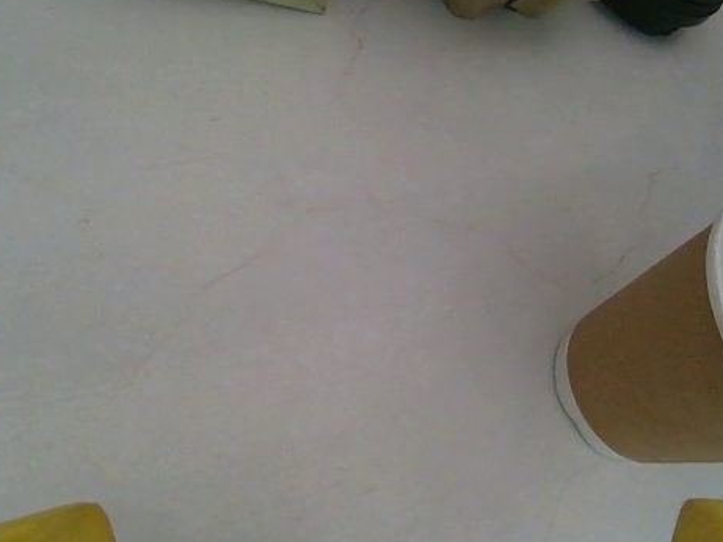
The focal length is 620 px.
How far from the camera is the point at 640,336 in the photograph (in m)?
0.198

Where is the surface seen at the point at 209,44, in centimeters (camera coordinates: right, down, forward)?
(-6.0, -9.0, 25.2)

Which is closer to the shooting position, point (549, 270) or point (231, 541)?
point (231, 541)

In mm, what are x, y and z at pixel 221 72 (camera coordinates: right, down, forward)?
(-55, -78, 249)

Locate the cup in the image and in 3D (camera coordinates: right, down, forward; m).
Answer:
(665, 361), at (0.093, 0.028, 0.184)

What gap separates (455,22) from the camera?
30.7 cm

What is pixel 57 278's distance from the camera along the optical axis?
0.197 meters

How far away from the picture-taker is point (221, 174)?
231 mm

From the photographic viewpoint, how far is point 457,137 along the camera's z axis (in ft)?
0.914

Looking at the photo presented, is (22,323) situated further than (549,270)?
No

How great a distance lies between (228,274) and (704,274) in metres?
0.152

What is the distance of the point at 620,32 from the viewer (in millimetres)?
353

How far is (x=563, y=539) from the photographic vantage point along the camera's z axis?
220 millimetres

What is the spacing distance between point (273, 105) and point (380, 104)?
4.8 cm

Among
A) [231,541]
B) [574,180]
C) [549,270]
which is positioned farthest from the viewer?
[574,180]

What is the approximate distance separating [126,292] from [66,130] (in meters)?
0.062

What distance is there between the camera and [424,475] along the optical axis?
21.2 centimetres

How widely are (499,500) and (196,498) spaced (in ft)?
0.348
